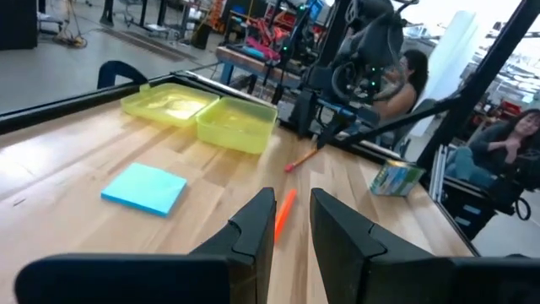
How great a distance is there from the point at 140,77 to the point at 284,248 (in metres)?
0.493

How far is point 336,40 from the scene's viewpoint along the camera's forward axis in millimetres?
670

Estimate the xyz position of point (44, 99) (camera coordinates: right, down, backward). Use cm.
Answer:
(-175.3, -42.3, -208.1)

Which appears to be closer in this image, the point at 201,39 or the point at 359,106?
the point at 359,106

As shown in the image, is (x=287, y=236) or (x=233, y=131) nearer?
(x=287, y=236)

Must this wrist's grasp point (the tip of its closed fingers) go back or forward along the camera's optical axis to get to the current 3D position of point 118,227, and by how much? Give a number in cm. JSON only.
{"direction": "forward", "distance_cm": 16.7}

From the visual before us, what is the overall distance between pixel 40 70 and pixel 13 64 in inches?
7.40

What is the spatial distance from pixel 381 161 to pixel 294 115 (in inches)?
10.66

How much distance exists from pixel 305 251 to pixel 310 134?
1.445ft

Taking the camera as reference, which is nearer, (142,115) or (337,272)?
(337,272)

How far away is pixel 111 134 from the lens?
0.420 meters

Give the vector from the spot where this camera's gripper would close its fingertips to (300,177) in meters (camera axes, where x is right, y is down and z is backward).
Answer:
(0.045, 0.026, -0.410)

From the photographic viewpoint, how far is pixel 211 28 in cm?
527.3

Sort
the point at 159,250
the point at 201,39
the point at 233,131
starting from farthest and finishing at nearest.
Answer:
the point at 201,39 → the point at 233,131 → the point at 159,250

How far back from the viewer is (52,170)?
31.2 centimetres

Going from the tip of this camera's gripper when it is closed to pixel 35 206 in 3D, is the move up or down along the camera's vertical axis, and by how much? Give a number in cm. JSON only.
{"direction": "down", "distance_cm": 3.2}

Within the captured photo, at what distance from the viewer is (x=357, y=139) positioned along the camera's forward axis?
2.443ft

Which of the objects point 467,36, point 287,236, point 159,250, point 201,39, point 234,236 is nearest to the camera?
point 234,236

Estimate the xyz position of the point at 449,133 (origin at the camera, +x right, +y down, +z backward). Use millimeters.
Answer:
(452, -52, -691)

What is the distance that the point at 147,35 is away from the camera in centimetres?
511.5

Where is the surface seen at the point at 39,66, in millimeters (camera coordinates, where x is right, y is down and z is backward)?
(-2209, -834, -2567)

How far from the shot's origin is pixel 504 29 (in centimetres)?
58.7

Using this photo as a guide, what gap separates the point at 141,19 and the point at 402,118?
6.050 m

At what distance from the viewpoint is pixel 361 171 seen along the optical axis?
660 mm

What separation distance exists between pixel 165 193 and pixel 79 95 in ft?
0.909

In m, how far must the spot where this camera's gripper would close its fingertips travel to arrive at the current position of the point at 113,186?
0.285

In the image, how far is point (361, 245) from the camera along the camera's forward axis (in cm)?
6.3
